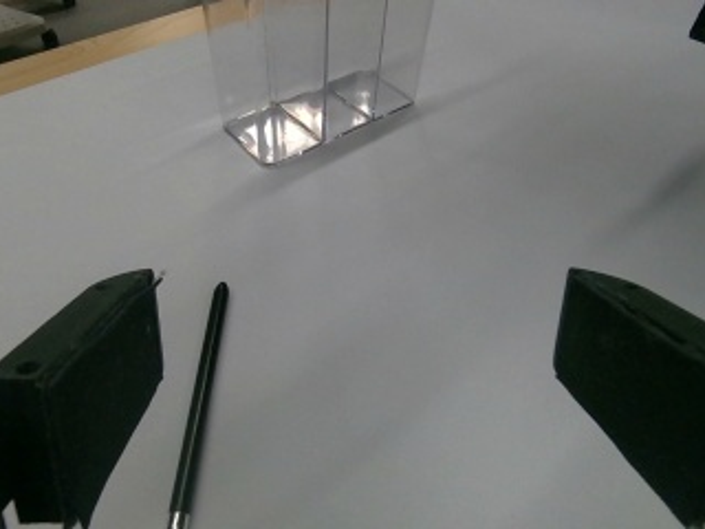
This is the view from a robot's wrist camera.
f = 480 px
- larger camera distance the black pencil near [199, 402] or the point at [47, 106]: The point at [47, 106]
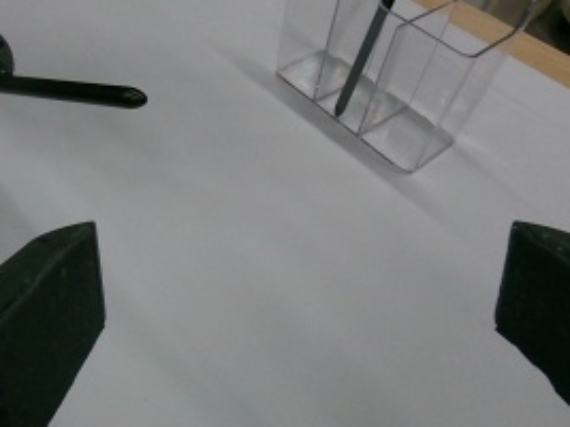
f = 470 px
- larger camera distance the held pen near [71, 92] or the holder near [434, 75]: The holder
